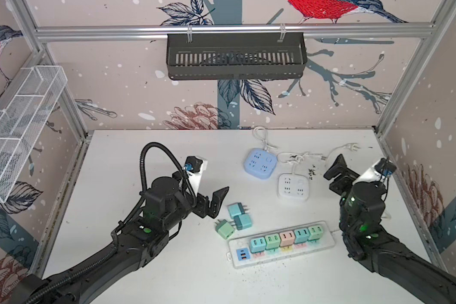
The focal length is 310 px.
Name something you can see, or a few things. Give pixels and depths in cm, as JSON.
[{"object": "blue socket white cable", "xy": [265, 145], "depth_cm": 116.5}, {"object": "blue square power socket", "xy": [258, 162], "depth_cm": 108.9}]
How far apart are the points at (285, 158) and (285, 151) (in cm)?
3.3
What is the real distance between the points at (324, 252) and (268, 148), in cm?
40.9
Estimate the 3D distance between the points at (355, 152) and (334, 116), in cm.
16.9
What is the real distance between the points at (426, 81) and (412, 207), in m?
0.421
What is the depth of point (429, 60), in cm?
99.6
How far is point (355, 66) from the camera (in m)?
1.070
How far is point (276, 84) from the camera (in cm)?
113.1
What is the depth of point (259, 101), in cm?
119.1
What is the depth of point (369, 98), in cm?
116.9
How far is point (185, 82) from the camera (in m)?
1.119
